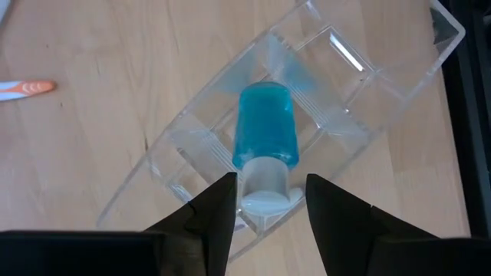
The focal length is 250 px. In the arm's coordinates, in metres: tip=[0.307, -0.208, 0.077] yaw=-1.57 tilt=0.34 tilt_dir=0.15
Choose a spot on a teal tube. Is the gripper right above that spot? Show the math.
Teal tube: pixel (264, 131)
Where the gripper would land: (270, 183)
Error right in the picture ≈ -0.003 m
Error up in the picture ≈ 0.023 m
Picture right, in the arm's axes = (cos(yaw), sin(yaw)) = (cos(-1.57), sin(-1.57)) = (0.001, -1.000)
Picture up, in the arm's axes = (-sin(yaw), cos(yaw)) = (1.000, 0.001)
Move = error right × picture right + error up × picture up = -0.003 × (0.001, -1.000) + 0.023 × (1.000, 0.001) = (0.023, 0.003) m
Target = tip + move = (0.307, -0.208) + (0.023, 0.003) = (0.330, -0.205) m
Distance to move = √(0.023² + 0.003²) = 0.023 m
Lined up (within 0.02 m)? 0.023 ≥ 0.02, so no
